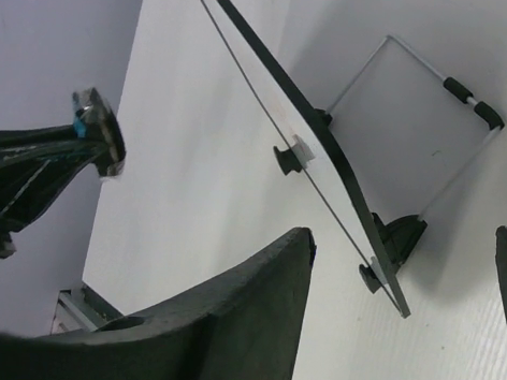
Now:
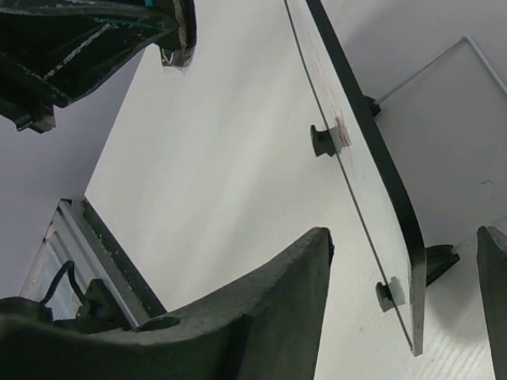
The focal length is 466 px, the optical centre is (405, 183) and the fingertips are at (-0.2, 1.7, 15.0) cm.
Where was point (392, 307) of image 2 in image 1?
[379, 286]
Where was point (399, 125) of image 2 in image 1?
[350, 126]
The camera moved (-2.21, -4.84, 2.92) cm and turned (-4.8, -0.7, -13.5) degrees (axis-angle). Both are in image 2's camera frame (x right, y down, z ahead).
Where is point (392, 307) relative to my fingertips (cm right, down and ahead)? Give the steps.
Match in image 1: (379, 286)
Lens distortion: small
Corrected for the turn = (379, 286) rotated by (4.8, 0.7, 13.5) degrees = (367, 238)
Disparity in y = 238 − 307 = -69 px
Pixels from centre = 238 − 183 = 55 px
Depth = (focal length × move down − pixels from centre × move ahead) / disparity = (466 × (-4.84) − 55 × 2.92) / (-69) = (-2255.44 − 160.6) / (-69) = -2416.04 / (-69) = 35.0 cm
Right of the camera = (x − centre x) × depth / focal length = (392 − 405) × 35.0 / 466 = -1.0 cm
Down from the camera = (y − centre y) × depth / focal length = (307 − 183) × 35.0 / 466 = 9.3 cm
Offset = (right, down, depth) − fingertips = (-1.0, 9.3, 35.0) − (-0.2, 1.7, 15.0) = (-0.8, 7.6, 20.0) cm
Would closing now pinch that exact spot? no
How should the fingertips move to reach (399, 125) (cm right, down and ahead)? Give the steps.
Match in image 1: (350, 126)
Lens distortion: small
Corrected for the turn = (350, 126) rotated by (4.8, 0.7, 13.5) degrees = (375, 75)
Disparity in y = 75 − 125 = -50 px
Pixels from centre = 75 − 183 = -108 px
Depth = (focal length × move down − pixels from centre × move ahead) / disparity = (466 × (-4.84) − (-108) × 2.92) / (-50) = (-2255.44 − (-315.36)) / (-50) = -1940.08 / (-50) = 38.8 cm
Right of the camera = (x − centre x) × depth / focal length = (399 − 405) × 38.8 / 466 = -0.5 cm
Down from the camera = (y − centre y) × depth / focal length = (125 − 183) × 38.8 / 466 = -4.8 cm
Offset = (right, down, depth) − fingertips = (-0.5, -4.8, 38.8) − (-0.2, 1.7, 15.0) = (-0.3, -6.5, 23.8) cm
Would closing now pinch that exact spot? no
